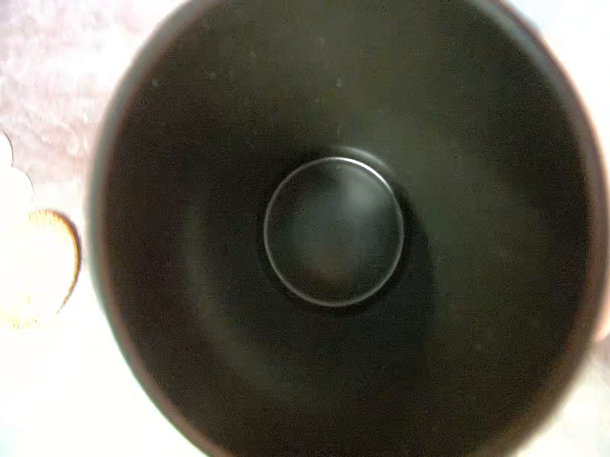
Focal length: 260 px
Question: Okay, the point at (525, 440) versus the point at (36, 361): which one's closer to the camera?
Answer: Checking the point at (525, 440) against the point at (36, 361), the one with less depth is the point at (525, 440).

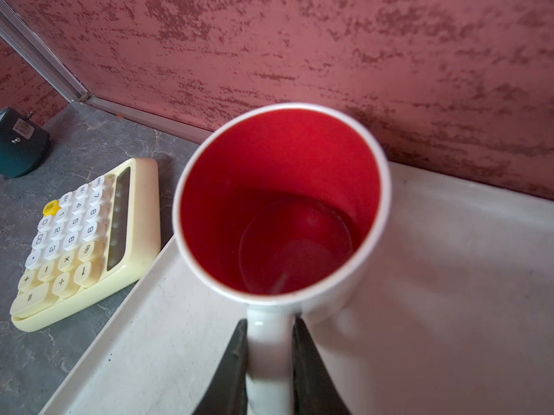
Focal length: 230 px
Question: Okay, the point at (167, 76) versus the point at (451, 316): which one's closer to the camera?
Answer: Checking the point at (167, 76) against the point at (451, 316), the one with less depth is the point at (451, 316).

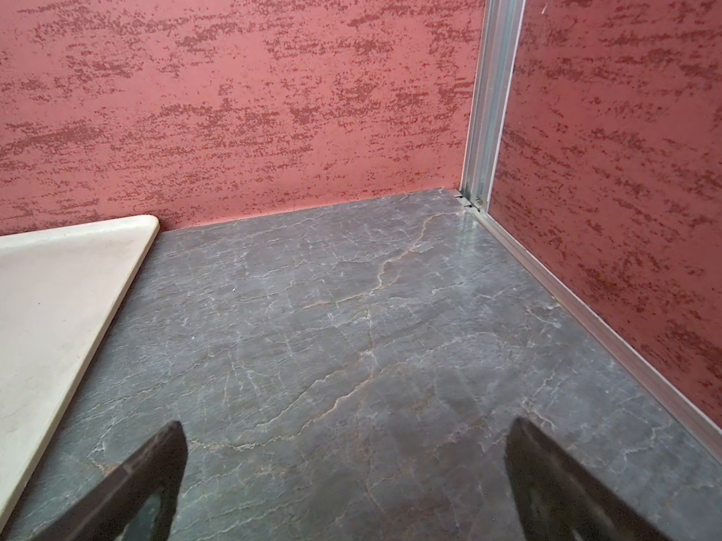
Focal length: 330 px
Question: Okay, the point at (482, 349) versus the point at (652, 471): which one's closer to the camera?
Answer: Checking the point at (482, 349) against the point at (652, 471), the one with less depth is the point at (652, 471).

